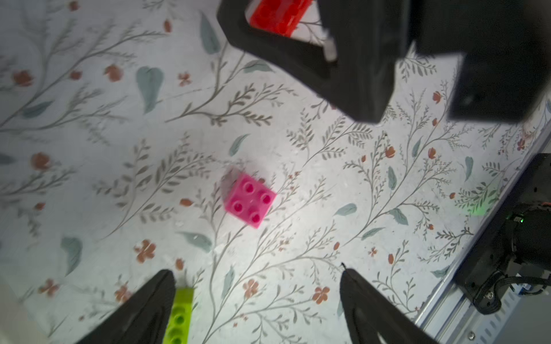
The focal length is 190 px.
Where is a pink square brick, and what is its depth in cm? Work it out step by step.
Position in the image: (250, 199)
Endpoints: (230, 189), (268, 211)
Span in pixels = sqrt((268 - 230)^2 + (211 - 189)^2) = 44 px
True span: about 3.5 cm
Distance = focal length * true span / span in pixels = 190 * 3.5 / 44 = 15.1 cm
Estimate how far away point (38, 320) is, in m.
0.136
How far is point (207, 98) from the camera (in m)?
0.149
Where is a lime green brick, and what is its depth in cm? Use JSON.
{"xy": [178, 316], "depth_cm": 14.1}
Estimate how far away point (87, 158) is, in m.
0.135
